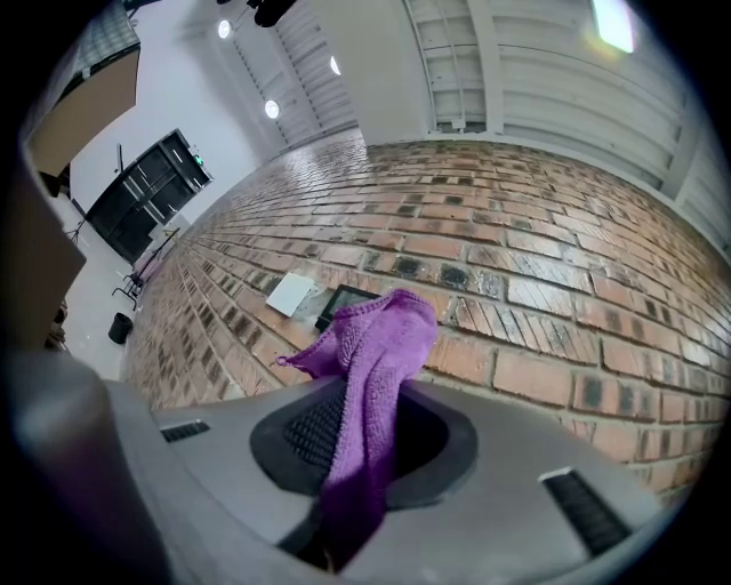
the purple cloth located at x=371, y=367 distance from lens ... 9.1 centimetres.
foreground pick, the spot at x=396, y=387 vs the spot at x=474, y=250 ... The spot at x=396, y=387.
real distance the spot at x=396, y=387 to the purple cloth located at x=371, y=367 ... 1.8 centimetres.
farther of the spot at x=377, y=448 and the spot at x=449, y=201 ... The spot at x=449, y=201.
